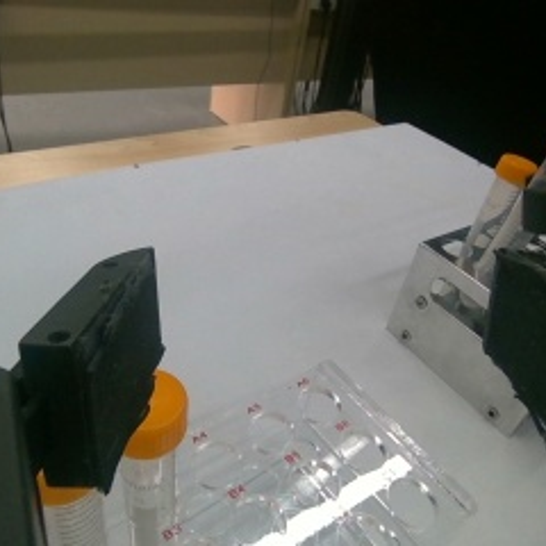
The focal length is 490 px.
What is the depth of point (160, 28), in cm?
150.7
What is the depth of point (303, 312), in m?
0.34
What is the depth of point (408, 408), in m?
0.29
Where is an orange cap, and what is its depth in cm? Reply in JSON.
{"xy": [160, 431], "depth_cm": 11.8}
